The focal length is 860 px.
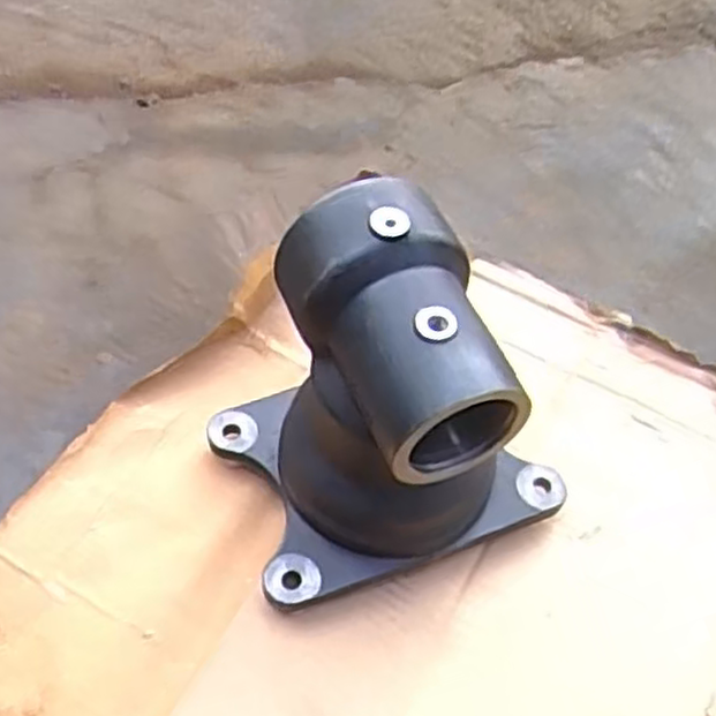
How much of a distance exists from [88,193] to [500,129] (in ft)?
1.332

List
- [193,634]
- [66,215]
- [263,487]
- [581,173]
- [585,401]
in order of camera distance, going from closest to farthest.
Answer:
[193,634] < [263,487] < [585,401] < [66,215] < [581,173]

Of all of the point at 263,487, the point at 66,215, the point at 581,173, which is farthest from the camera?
the point at 581,173

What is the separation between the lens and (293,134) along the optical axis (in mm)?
835

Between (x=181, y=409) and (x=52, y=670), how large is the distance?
193 millimetres

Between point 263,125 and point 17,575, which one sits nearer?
point 17,575

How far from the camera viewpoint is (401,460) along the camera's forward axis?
1.418 ft

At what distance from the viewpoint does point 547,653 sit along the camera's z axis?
0.542 metres

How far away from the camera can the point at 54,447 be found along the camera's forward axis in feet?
1.999

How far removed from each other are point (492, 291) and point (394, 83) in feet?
1.042

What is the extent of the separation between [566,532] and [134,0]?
2.354 feet

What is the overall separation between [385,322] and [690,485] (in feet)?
1.024

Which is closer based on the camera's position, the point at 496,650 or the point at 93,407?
the point at 496,650

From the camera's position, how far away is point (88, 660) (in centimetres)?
51.3

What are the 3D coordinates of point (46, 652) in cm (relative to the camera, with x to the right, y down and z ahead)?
(-18.7, 17.7, 51.6)

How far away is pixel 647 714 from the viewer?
526 millimetres

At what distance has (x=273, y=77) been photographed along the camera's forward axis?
35.16 inches

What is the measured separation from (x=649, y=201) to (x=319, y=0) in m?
0.440

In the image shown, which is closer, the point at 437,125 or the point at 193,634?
the point at 193,634

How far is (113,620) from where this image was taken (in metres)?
0.535

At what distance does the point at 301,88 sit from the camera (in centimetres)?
88.6

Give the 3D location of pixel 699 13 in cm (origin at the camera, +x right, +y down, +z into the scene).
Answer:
(41.8, -42.1, 106.5)

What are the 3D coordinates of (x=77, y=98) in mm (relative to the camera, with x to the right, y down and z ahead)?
(-267, -247, 846)
